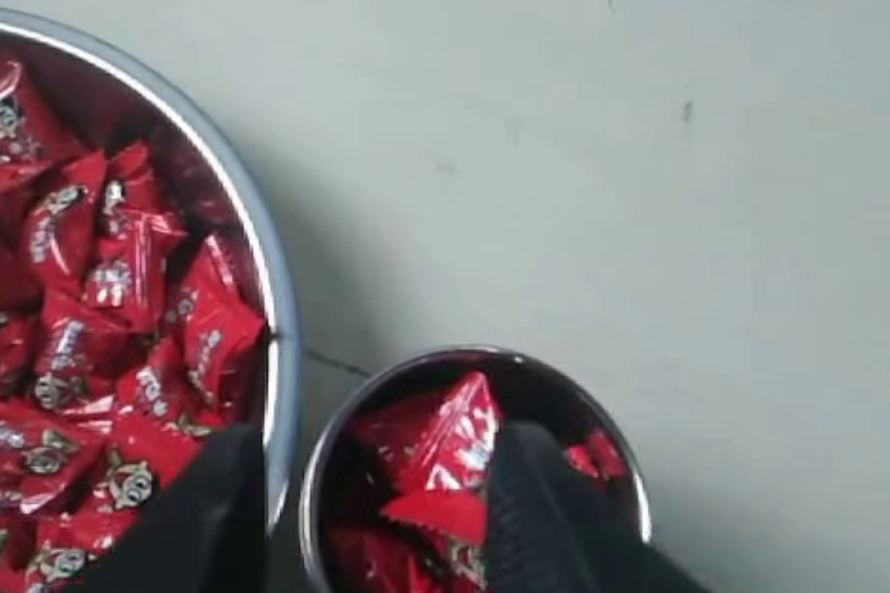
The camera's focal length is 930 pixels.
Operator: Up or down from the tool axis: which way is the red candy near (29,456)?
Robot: down
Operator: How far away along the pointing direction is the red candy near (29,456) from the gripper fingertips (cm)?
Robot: 10.2 centimeters
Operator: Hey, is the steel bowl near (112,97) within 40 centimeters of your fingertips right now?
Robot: yep
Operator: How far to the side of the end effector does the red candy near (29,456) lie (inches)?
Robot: left 3.4 inches
